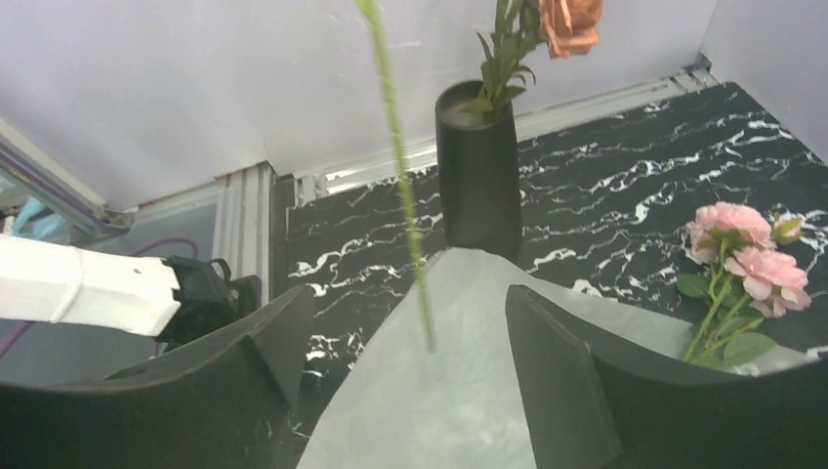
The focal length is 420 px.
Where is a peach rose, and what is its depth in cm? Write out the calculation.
Location: (774, 277)
Opposite edges: (750, 294), (795, 261)
Size in pixels = √((795 − 750)² + (294 − 261)²) = 56 px
Actual size ≈ 5.3 cm
Distance = focal length × actual size / size in pixels = 420 × 5.3 / 56 = 39.8 cm
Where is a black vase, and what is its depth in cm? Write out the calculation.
Location: (478, 166)
Opposite edges: (439, 173), (518, 168)
Size in pixels = √((518 − 439)² + (173 − 168)²) = 79 px
Actual size ≈ 8.0 cm
Distance = focal length × actual size / size in pixels = 420 × 8.0 / 79 = 42.5 cm
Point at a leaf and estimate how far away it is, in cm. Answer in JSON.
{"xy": [691, 282], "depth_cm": 46.3}
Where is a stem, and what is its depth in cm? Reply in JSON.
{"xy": [424, 302], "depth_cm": 48.1}
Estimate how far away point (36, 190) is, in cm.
60.8
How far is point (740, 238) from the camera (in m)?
0.438
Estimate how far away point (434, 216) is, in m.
0.593
